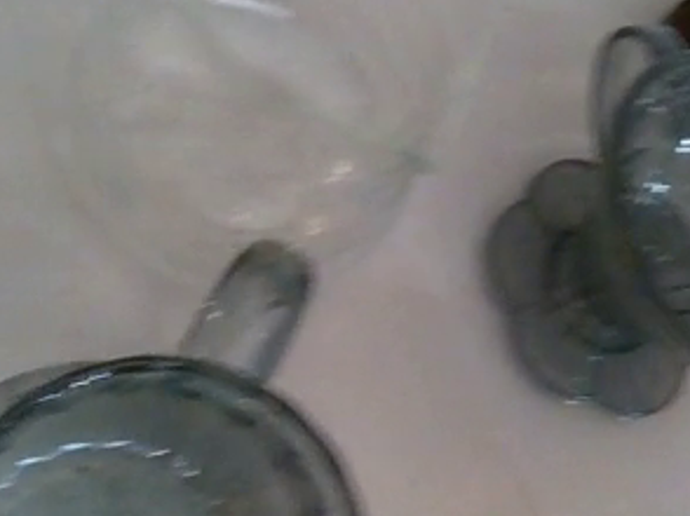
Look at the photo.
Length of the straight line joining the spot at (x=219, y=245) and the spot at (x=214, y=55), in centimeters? About 6.5 cm.
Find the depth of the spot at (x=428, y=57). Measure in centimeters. About 34.5 cm.
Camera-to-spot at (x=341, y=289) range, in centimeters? About 30.0 cm.
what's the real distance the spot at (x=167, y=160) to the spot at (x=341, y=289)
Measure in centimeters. About 6.6 cm.
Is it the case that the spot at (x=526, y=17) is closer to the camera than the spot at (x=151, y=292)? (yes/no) No.
